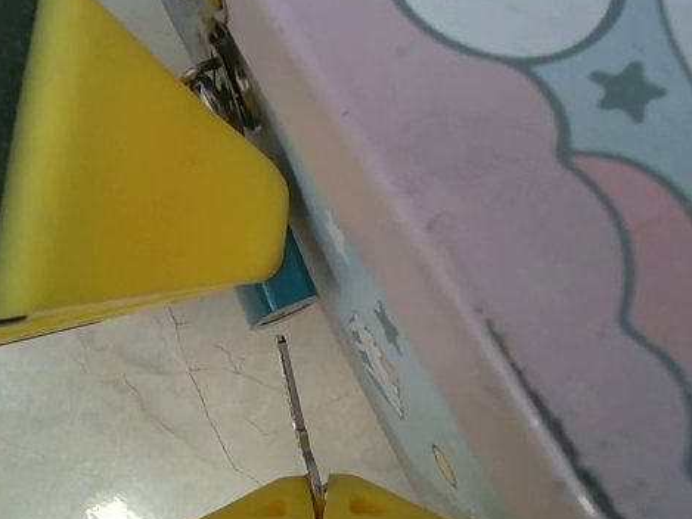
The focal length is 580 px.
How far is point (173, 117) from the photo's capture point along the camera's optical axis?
65mm

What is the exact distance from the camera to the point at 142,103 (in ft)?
0.20

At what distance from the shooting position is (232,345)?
0.16 m

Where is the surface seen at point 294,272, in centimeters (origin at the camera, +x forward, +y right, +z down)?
(8.4, -0.8, 0.2)

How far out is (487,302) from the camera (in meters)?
0.05

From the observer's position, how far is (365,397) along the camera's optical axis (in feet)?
0.48

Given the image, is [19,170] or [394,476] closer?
[19,170]

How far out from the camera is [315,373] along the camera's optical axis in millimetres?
152

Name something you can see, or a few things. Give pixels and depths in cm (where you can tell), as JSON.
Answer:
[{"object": "marbled counter", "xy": [21, 440], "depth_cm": 16.6}, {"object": "padlock", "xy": [282, 294], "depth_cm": 8.3}, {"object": "printed tin", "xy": [552, 230], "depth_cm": 5.1}, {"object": "key", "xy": [295, 416]}]

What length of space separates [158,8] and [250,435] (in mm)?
156

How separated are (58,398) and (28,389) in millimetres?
12

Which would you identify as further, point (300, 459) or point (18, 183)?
point (300, 459)

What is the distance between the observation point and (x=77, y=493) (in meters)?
0.16

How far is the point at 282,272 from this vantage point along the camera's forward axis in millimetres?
84

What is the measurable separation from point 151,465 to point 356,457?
58mm

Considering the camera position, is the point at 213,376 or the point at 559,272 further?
the point at 213,376

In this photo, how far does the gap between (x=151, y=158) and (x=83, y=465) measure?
13.1cm

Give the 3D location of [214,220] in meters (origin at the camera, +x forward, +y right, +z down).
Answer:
(0.071, -0.016, -0.005)
